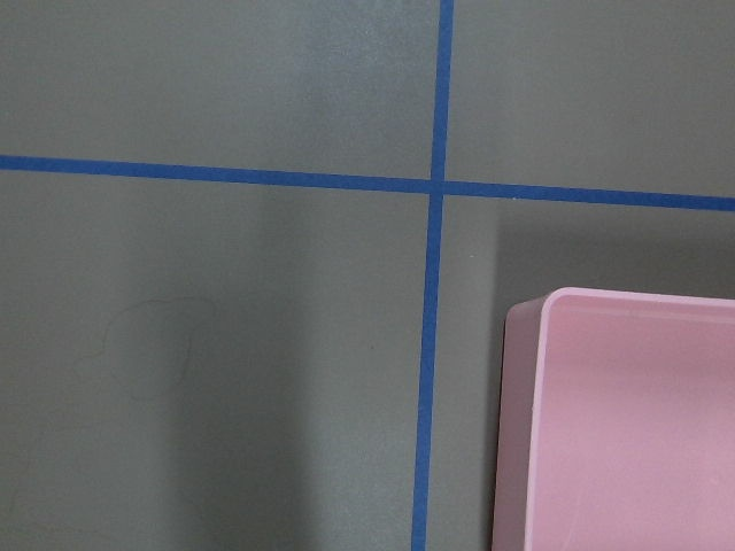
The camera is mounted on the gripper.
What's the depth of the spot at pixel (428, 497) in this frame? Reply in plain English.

About 375 mm.

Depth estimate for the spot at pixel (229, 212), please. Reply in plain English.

I'd estimate 382 mm.

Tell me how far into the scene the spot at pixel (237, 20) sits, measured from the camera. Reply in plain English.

That's 388 mm.

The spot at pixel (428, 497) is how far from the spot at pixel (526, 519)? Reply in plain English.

roughly 111 mm

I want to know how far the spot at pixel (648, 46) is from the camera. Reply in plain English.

Roughly 392 mm from the viewpoint.

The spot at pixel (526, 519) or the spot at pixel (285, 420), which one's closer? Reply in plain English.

That's the spot at pixel (526, 519).

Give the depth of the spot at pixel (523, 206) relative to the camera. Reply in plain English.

Maybe 385 mm.

